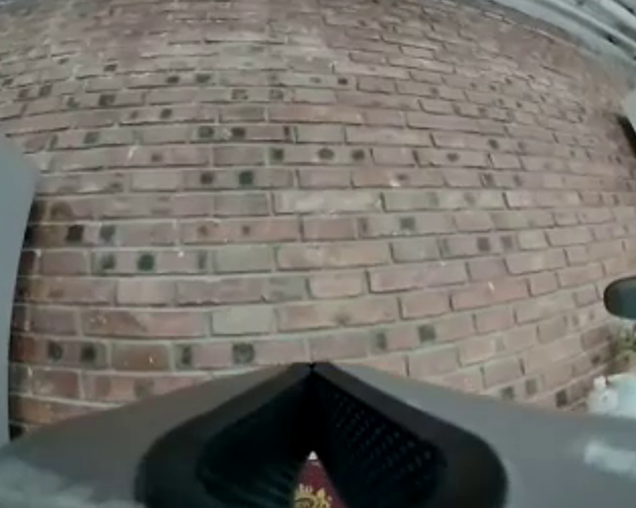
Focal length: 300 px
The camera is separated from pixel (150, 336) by 51 cm.
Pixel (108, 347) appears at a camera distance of 49 cm.
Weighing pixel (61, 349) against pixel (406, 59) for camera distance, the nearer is pixel (61, 349).
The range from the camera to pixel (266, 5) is 77 cm.
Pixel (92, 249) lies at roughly 52 cm from the camera.
